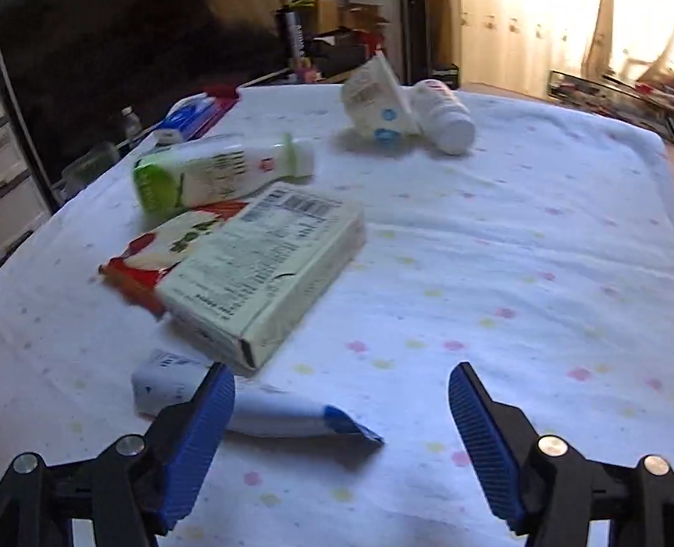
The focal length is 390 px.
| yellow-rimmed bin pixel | not in this picture |
| pale green carton pixel | (269, 263) |
| can see the small white bottle | yes |
| pixel of the red snack wrapper | (155, 244) |
| point (625, 302) depth estimate | 7.4 inches |
